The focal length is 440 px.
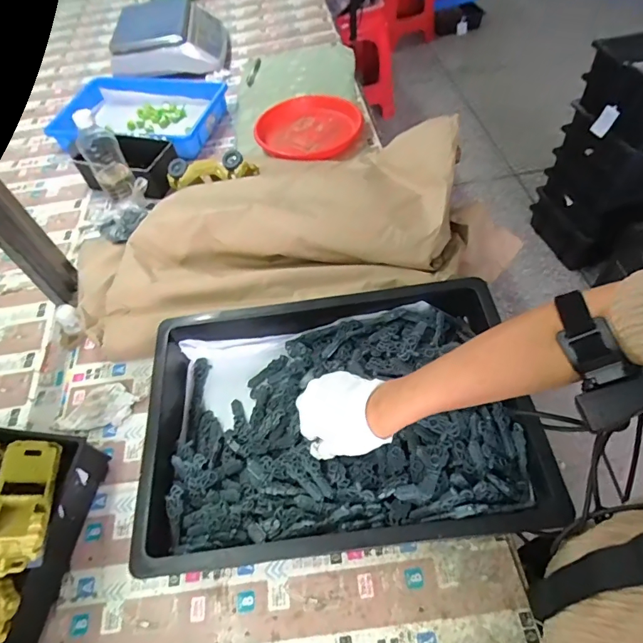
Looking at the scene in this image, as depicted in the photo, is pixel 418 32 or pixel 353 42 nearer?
pixel 353 42

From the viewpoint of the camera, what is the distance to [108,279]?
2.222 ft

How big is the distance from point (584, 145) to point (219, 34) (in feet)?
3.279

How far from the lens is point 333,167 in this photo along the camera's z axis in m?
0.801

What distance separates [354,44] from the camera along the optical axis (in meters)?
1.605

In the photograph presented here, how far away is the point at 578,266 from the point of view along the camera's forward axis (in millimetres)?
1433

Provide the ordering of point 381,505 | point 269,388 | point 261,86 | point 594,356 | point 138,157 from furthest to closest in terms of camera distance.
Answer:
point 261,86 > point 138,157 > point 269,388 > point 381,505 > point 594,356

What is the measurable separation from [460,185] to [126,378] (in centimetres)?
146.6

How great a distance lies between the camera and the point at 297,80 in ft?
3.380

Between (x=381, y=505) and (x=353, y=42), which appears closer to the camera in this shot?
(x=381, y=505)

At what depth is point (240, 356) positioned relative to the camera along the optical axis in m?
0.649

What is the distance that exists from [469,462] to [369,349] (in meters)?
0.185

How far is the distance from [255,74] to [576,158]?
88.6 cm

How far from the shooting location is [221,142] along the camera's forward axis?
3.079 ft

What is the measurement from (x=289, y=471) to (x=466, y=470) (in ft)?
0.636

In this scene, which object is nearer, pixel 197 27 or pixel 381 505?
pixel 381 505

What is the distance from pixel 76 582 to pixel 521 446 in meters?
0.534

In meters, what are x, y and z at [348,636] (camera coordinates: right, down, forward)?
(0.028, 0.332, 0.462)

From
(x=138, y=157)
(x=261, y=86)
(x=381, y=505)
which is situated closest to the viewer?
(x=381, y=505)

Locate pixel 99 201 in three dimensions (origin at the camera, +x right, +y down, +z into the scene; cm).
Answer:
(-43.9, -23.7, 86.6)

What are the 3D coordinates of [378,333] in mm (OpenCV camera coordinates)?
(77, 16, 586)

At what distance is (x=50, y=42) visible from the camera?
127.1cm

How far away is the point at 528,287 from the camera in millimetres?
1455
